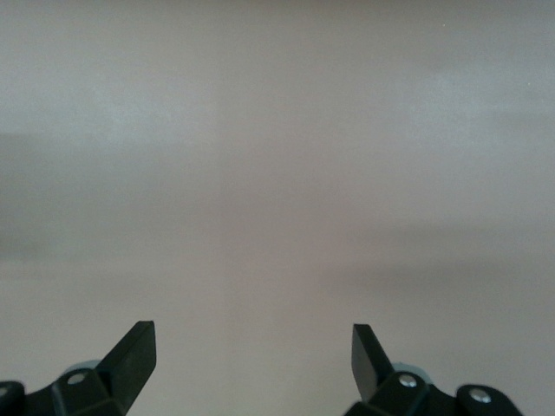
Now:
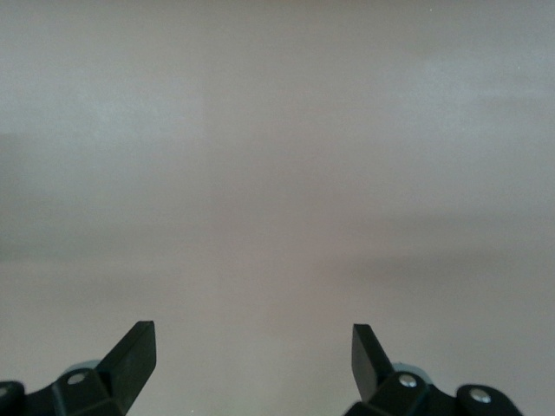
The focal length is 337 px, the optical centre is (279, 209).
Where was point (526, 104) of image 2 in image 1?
[536, 119]
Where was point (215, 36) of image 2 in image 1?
[231, 44]
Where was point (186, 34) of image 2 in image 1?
[202, 41]
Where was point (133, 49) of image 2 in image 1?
[150, 54]
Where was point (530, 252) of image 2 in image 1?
[536, 266]
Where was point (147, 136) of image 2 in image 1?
[160, 140]
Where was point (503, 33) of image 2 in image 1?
[514, 49]
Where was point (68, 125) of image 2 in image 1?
[82, 126]
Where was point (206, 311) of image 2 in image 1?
[212, 316]
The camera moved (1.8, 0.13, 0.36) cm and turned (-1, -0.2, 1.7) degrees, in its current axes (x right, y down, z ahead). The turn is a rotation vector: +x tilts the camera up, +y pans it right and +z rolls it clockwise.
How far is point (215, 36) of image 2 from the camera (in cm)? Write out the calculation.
Match in image 1: (231, 44)
Lens distortion: small
Without the rotation = (231, 44) rotated by (1, 0.2, -1.7) degrees = (227, 38)
Parallax in x = 227 - 215 = 12 px
Pixels from centre = 227 - 279 = -52 px
Depth = (focal length × move right - pixels from centre × move ahead) / parallax = (337 × 1.8 - (-52) × 0.36) / 12 = (606.6 - (-18.72)) / 12 = 625.32 / 12 = 52.1 cm
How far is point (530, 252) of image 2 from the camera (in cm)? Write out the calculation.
Match in image 1: (536, 266)
Lens distortion: small
Without the rotation = (536, 266) rotated by (1, 0.2, -1.7) degrees = (539, 252)
Parallax in x = 539 - 530 = 9 px, too small to triangulate
Depth ≈ 58.6 cm
